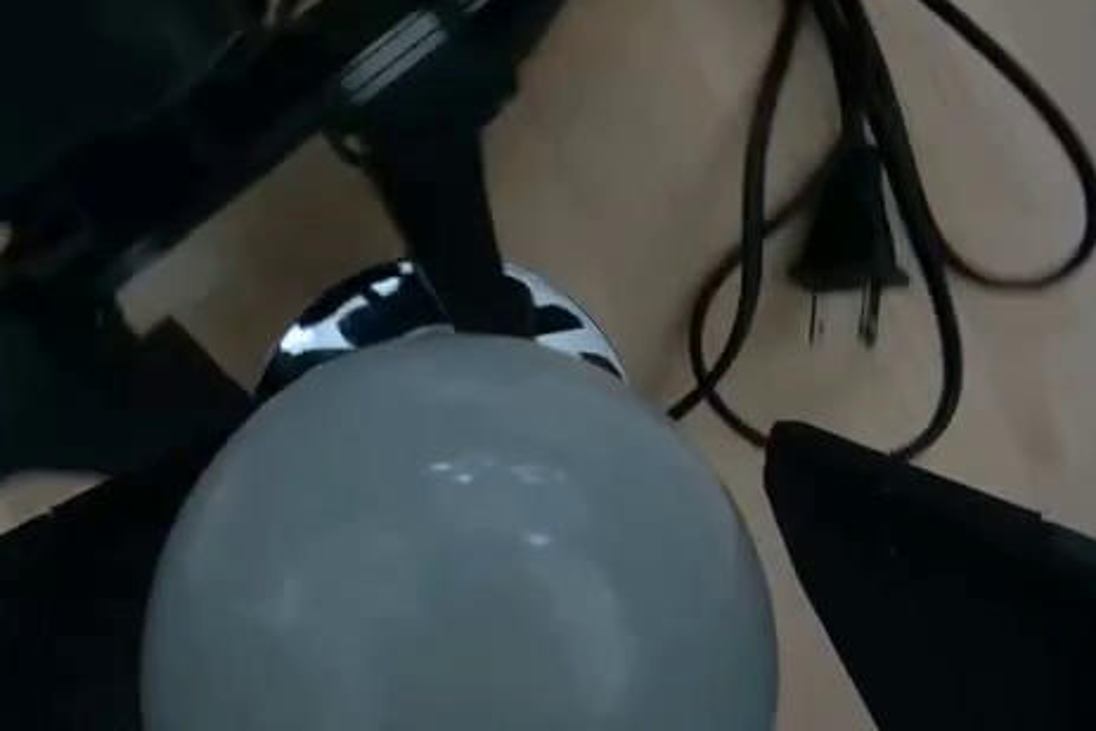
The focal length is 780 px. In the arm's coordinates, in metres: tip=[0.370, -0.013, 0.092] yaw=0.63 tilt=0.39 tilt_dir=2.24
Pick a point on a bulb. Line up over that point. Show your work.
Bulb: pixel (460, 542)
Going straight down, the gripper lands at: (516, 440)
Error right in the picture ≈ -0.009 m
Error up in the picture ≈ -0.004 m
Picture right, in the arm's axes = (cos(yaw), sin(yaw)) = (cos(0.63), sin(0.63)) = (0.808, 0.589)
Picture up, in the arm's axes = (-sin(yaw), cos(yaw)) = (-0.589, 0.808)
Move = error right * picture right + error up * picture up = -0.009 * (0.808, 0.589) + (-0.004) * (-0.589, 0.808) = (-0.005, -0.009) m
New position = tip + move = (0.370, -0.013) + (-0.005, -0.009) = (0.365, -0.022) m
Distance to move = sqrt((-0.005)^2 + (-0.009)^2) = 0.010 m
Already lined up (within 0.02 m)? 0.010 < 0.02, so yes
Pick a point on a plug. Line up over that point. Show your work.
Plug: pixel (862, 282)
Going straight down, the gripper lands at: (516, 440)
Error right in the picture ≈ 0.098 m
Error up in the picture ≈ 0.028 m
Picture right, in the arm's axes = (cos(yaw), sin(yaw)) = (cos(0.63), sin(0.63)) = (0.808, 0.589)
Picture up, in the arm's axes = (-sin(yaw), cos(yaw)) = (-0.589, 0.808)
Move = error right * picture right + error up * picture up = 0.098 * (0.808, 0.589) + 0.028 * (-0.589, 0.808) = (0.063, 0.080) m
New position = tip + move = (0.370, -0.013) + (0.063, 0.080) = (0.433, 0.067) m
Distance to move = sqrt(0.063^2 + 0.080^2) = 0.102 m
Already lined up (within 0.02 m)? 0.102 >= 0.02, so no
